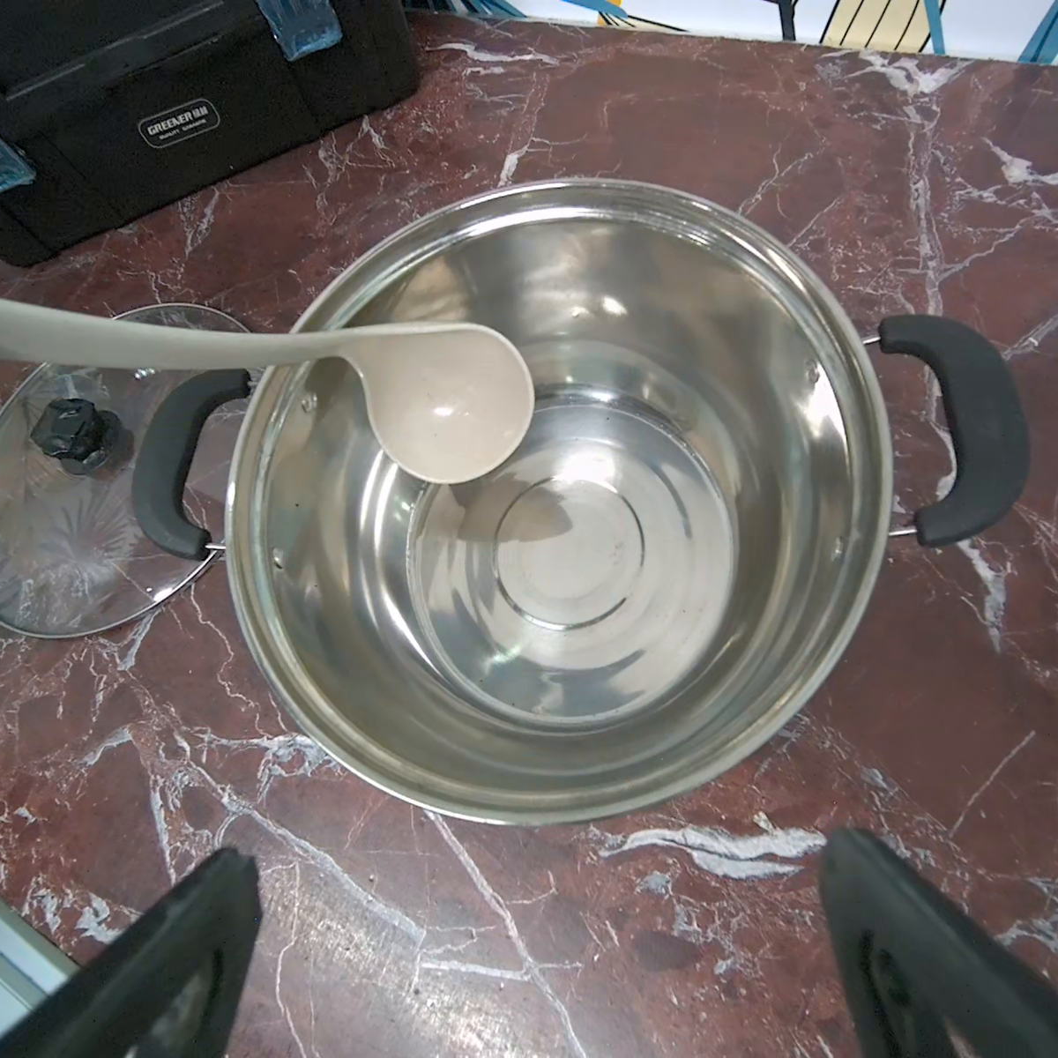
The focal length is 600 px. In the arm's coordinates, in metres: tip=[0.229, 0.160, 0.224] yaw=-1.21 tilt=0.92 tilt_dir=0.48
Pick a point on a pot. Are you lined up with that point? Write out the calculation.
Pot: pixel (541, 641)
Where the gripper would land if lowered straight down: (607, 837)
Offset right in the picture ~ -0.032 m
Offset up in the picture ~ 0.090 m
Picture right, in the arm's axes = (cos(yaw), sin(yaw)) = (cos(-1.21), sin(-1.21)) = (0.353, -0.936)
Picture up, in the arm's axes = (-sin(yaw), cos(yaw)) = (0.936, 0.353)
Move = offset right * picture right + offset up * picture up = -0.032 * (0.353, -0.936) + 0.090 * (0.936, 0.353) = (0.073, 0.062) m
Goal = tip + move = (0.229, 0.160) + (0.073, 0.062) = (0.302, 0.222) m
Length of the move = sqrt(0.073**2 + 0.062**2) = 0.096 m
Lined up (within 0.02 m)? 0.096 >= 0.02, so no
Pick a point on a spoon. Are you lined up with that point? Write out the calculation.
Spoon: pixel (447, 383)
Where the gripper would land if lowered straight down: (607, 837)
Offset right in the picture ~ -0.067 m
Offset up in the picture ~ 0.190 m
Picture right, in the arm's axes = (cos(yaw), sin(yaw)) = (cos(-1.21), sin(-1.21)) = (0.353, -0.936)
Picture up, in the arm's axes = (-sin(yaw), cos(yaw)) = (0.936, 0.353)
Move = offset right * picture right + offset up * picture up = -0.067 * (0.353, -0.936) + 0.190 * (0.936, 0.353) = (0.154, 0.130) m
Goal = tip + move = (0.229, 0.160) + (0.154, 0.130) = (0.383, 0.290) m
Length of the move = sqrt(0.154**2 + 0.130**2) = 0.202 m
Lined up (within 0.02 m)? 0.202 >= 0.02, so no
